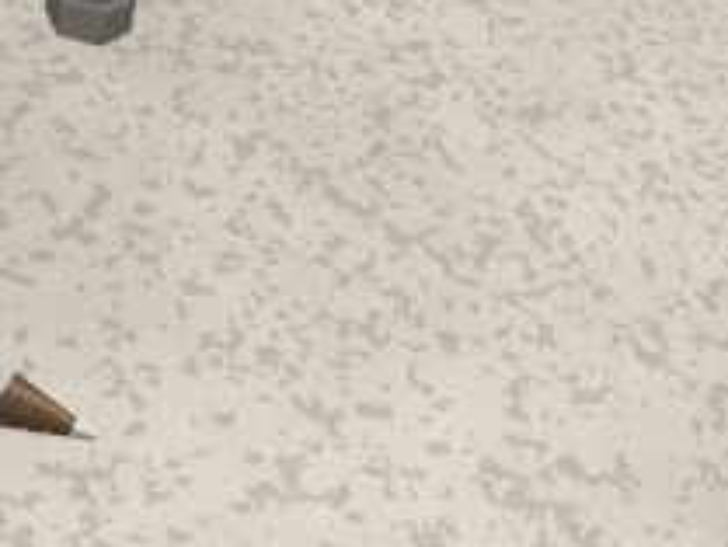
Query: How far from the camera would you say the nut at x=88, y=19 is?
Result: 0.20 m
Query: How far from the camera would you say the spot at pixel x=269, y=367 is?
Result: 0.17 m
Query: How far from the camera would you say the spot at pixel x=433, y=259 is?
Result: 0.19 m
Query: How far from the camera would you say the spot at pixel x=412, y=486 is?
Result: 0.16 m
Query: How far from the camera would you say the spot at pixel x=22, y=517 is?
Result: 0.14 m
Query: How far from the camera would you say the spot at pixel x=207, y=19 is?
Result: 0.22 m
